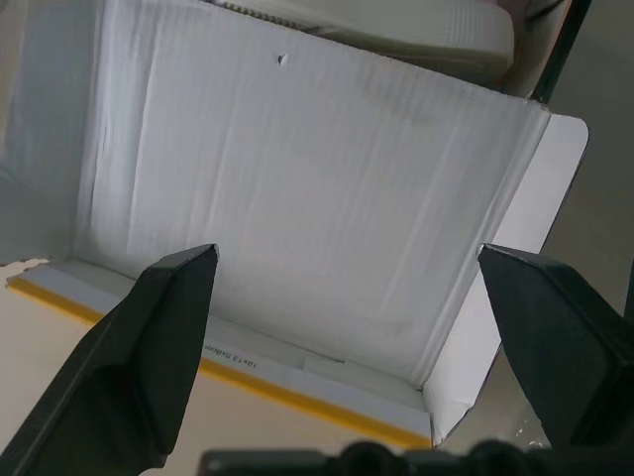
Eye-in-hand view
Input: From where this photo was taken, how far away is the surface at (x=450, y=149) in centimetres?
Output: Estimated at 18.3 cm.
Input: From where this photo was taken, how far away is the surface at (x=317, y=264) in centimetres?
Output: Estimated at 20.0 cm.
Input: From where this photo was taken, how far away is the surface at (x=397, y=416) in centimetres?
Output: Estimated at 18.5 cm.
